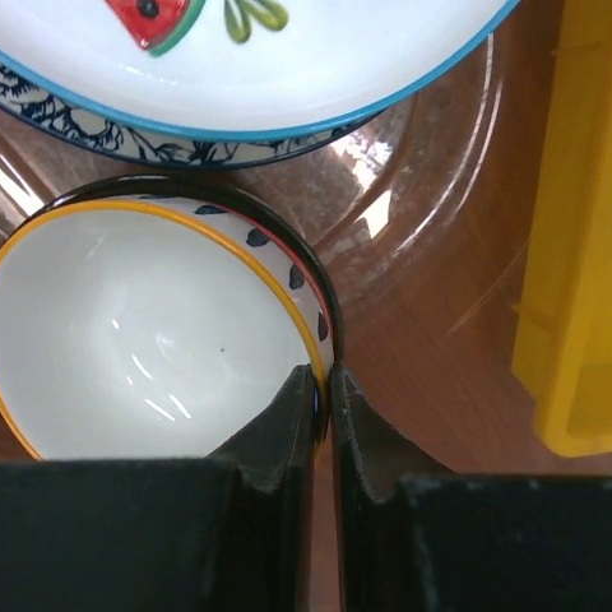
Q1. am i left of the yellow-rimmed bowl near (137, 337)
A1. no

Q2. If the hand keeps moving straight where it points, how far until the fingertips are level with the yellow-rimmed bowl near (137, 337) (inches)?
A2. 1.1 inches

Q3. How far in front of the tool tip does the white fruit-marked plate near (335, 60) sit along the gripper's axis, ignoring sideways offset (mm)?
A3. 68 millimetres

